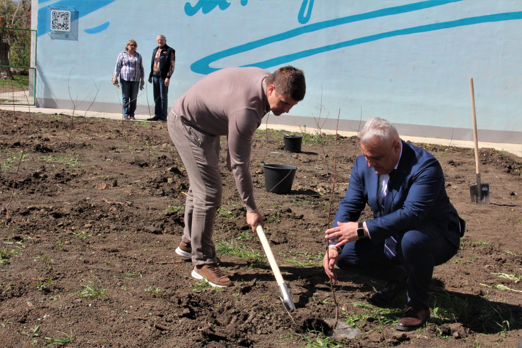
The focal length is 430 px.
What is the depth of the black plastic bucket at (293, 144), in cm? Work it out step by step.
Edges: (283, 140), (302, 140)
True span ≈ 32.0 cm
Apparent span = 302 - 283 = 19 px
Distance = focal length · true span / apparent span = 430 · 32.0 / 19 = 724.2 cm
